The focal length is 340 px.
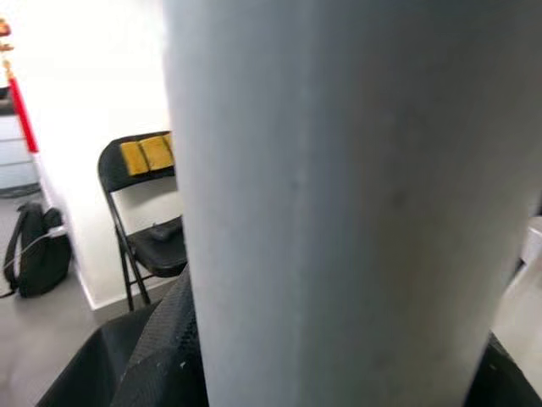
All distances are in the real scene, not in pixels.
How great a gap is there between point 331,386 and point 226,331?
0.021m

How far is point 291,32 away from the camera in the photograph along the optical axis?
45 millimetres

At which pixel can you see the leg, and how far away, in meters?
(338, 212), 0.050 meters

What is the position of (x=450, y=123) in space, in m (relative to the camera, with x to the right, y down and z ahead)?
(0.025, -0.010, 0.047)

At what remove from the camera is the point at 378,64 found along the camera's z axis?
45 mm

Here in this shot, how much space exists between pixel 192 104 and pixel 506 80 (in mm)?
45

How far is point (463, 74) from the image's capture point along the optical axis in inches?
1.79

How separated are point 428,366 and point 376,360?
0.034 ft

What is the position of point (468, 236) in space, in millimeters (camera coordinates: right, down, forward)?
(30, 6, 52)

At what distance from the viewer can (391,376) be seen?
60 millimetres

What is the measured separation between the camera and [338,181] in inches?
1.93

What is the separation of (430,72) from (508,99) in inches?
0.49

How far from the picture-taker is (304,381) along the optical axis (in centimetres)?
6.1

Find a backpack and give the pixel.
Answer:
(34, 254)

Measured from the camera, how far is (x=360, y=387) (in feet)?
0.200

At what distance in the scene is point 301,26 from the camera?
1.74 inches

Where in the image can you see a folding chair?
[159, 249]
